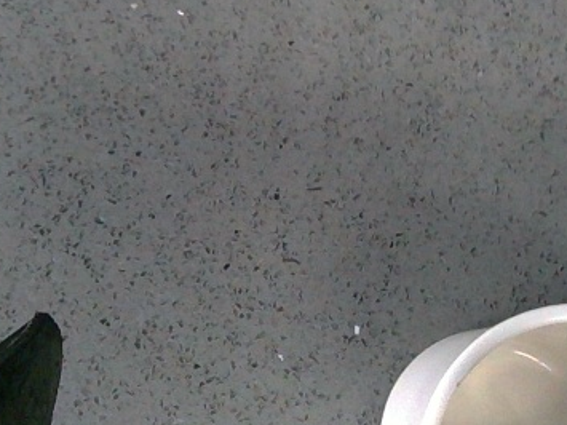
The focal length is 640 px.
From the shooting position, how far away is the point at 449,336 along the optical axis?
0.806 ft

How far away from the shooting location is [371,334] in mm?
245

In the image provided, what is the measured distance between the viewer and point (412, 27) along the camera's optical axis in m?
0.28

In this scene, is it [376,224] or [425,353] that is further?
[376,224]

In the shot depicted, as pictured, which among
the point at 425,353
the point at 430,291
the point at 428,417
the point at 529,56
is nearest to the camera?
the point at 428,417

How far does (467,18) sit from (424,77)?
3.5cm

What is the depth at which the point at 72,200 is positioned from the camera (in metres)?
0.26

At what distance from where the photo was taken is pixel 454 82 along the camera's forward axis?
0.27 m

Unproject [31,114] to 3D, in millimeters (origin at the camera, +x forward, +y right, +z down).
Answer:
(266, -107, -42)

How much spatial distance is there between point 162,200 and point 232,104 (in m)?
0.05

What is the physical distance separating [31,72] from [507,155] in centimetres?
20.4

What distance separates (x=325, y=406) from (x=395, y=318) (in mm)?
43

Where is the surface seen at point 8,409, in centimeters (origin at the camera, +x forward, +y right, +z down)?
(8.1, -3.6, 2.6)

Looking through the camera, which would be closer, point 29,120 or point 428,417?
point 428,417

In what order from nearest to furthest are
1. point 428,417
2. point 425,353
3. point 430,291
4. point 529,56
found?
point 428,417
point 425,353
point 430,291
point 529,56

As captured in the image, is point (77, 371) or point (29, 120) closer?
point (77, 371)

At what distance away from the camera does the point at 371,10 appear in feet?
0.92

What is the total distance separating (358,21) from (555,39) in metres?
0.09

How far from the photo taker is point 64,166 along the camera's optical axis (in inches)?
10.23

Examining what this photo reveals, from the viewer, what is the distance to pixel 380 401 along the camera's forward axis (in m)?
0.24

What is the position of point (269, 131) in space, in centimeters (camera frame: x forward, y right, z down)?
(26.5, -0.6, -3.4)

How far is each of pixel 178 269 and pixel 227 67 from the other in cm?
8.9

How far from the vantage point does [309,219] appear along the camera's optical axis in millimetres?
256
